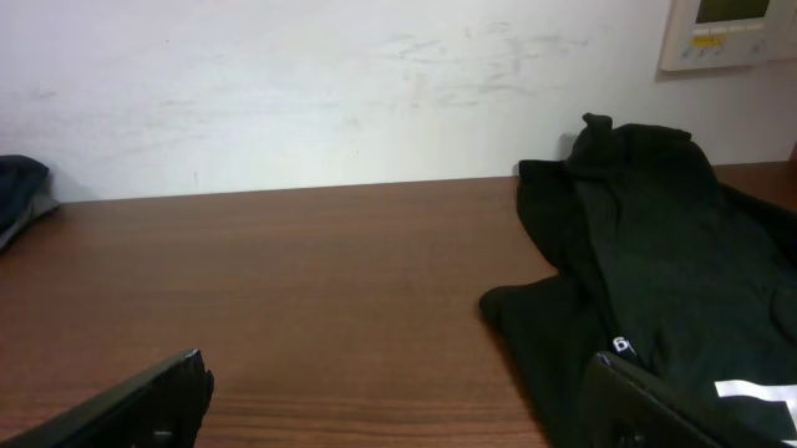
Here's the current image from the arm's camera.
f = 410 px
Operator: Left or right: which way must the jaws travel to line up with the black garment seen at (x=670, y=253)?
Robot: Right
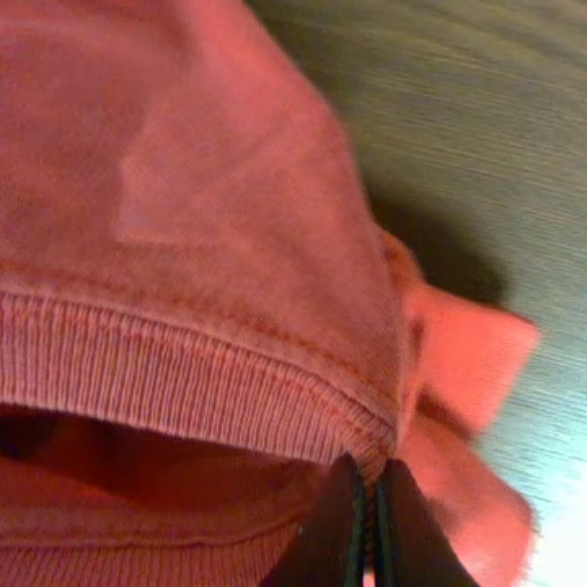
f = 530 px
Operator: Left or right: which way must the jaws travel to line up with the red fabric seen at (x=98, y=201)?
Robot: Left
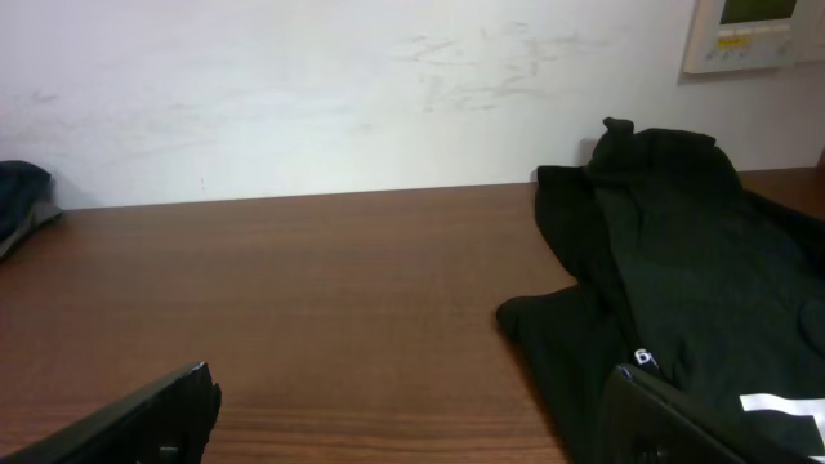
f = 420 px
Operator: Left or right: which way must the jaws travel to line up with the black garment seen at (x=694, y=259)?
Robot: Right
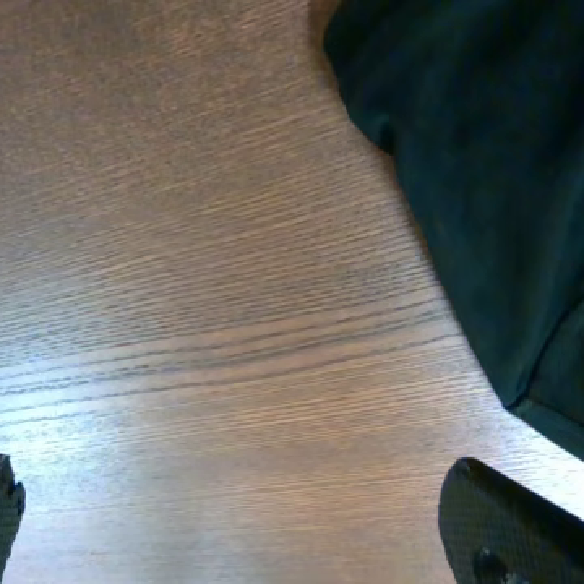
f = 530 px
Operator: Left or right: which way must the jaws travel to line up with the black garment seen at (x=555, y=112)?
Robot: Right
